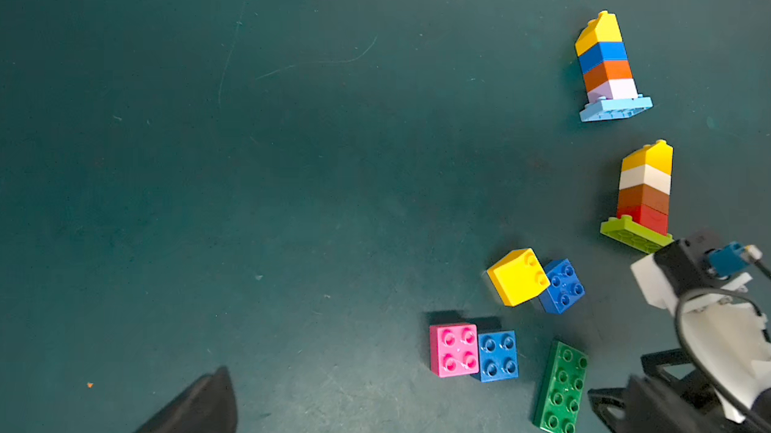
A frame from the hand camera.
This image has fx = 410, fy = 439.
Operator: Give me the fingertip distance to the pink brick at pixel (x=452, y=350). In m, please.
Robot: 0.216 m.
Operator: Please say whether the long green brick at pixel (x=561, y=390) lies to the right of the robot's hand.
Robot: Yes.
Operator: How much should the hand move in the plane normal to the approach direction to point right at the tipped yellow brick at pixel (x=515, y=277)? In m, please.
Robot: Right 0.067 m / down 0.123 m.
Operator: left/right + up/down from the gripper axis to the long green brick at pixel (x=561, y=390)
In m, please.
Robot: Right 0.106 m / down 0.207 m.
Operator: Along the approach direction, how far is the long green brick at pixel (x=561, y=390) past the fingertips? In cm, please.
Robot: 15.7 cm.
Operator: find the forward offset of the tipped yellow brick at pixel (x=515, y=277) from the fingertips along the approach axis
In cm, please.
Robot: 18.7 cm.
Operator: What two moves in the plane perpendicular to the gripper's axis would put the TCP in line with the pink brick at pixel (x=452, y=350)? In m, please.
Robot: Right 0.017 m / down 0.156 m.
